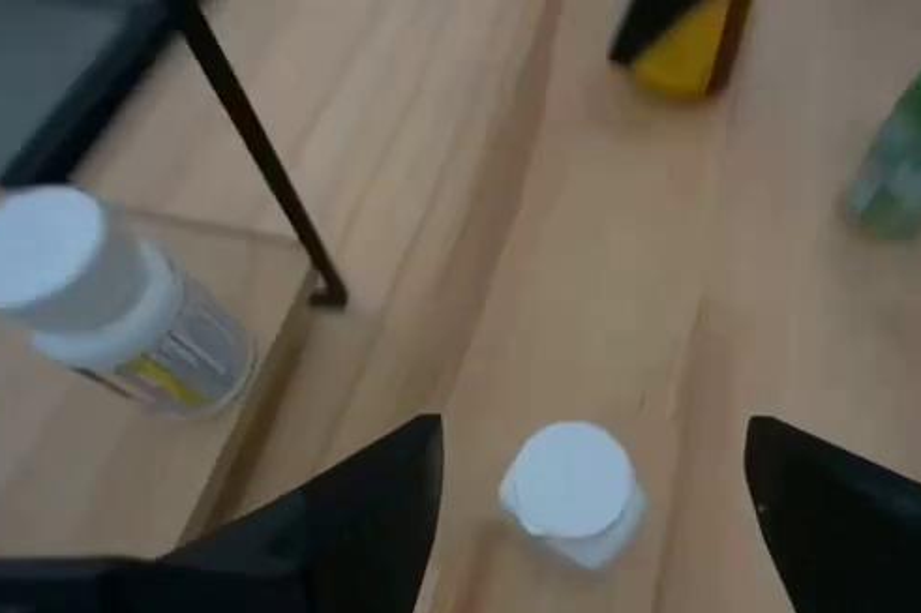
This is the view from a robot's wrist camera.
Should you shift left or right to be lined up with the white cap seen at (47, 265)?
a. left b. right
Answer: a
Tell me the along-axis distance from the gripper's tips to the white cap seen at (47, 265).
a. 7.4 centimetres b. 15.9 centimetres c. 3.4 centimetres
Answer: a
